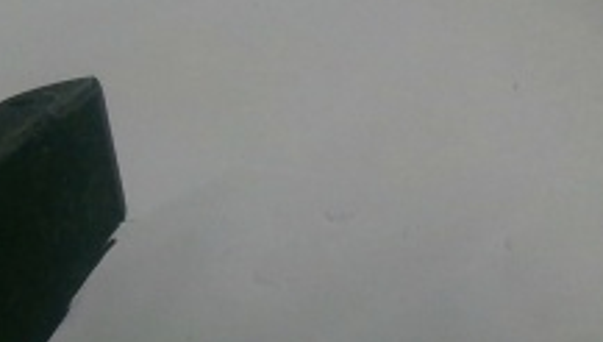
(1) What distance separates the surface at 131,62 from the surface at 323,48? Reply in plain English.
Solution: That's roughly 5.9 centimeters.
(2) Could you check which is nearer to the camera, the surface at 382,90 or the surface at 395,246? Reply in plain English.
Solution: Looks like the surface at 395,246.
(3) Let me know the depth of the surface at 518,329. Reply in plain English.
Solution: Estimated at 13.5 centimeters.
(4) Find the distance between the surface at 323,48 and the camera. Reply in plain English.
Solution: 19.7 centimeters, roughly.
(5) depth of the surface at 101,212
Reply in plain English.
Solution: Depth: 8.3 centimeters.
